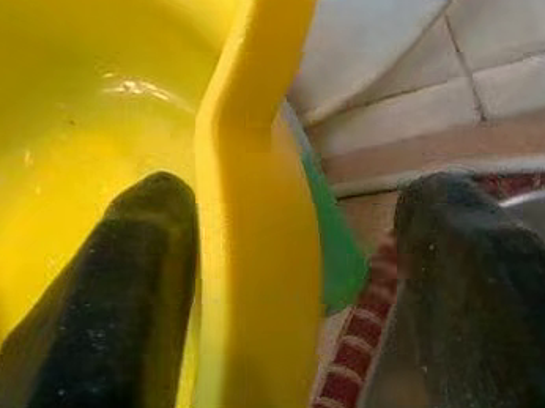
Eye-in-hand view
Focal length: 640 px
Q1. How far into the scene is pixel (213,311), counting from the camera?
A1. 0.066m.

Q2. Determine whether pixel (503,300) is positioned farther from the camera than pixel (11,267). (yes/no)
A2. No.

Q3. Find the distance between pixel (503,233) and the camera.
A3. 0.077m.

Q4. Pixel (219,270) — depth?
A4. 0.066m.

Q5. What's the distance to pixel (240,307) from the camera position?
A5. 0.067m.

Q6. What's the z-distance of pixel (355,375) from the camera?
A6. 0.311m.

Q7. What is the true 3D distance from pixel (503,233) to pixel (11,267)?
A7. 0.117m.

